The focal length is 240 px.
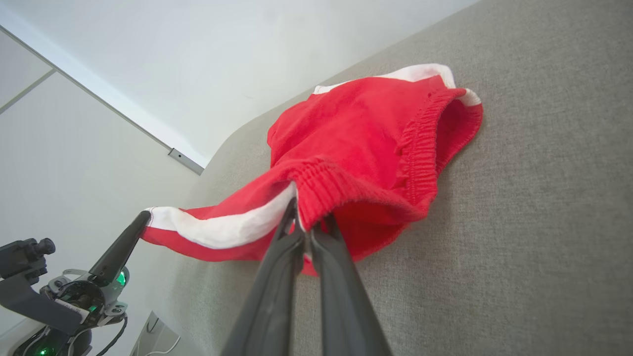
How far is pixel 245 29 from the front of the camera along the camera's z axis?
0.58m

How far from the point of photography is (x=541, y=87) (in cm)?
14.4

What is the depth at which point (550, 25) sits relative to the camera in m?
0.16

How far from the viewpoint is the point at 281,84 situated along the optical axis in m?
0.70

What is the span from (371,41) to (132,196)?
1062mm

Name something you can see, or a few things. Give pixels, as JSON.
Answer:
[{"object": "garment", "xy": [355, 143]}]

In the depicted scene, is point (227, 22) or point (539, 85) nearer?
point (539, 85)

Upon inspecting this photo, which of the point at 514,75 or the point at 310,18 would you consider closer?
the point at 514,75

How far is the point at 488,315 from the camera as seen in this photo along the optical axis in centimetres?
11.7

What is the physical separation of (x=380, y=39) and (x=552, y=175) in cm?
51.5

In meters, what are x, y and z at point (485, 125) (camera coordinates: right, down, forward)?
(0.112, -0.047, 0.159)

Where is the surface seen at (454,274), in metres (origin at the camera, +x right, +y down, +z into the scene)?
(0.077, 0.044, 0.134)

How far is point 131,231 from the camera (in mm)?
273

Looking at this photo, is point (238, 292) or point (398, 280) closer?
point (398, 280)

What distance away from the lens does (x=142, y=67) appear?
2.595ft

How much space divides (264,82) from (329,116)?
0.56 m

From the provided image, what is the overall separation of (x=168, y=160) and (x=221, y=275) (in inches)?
38.60

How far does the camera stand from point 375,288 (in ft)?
0.53
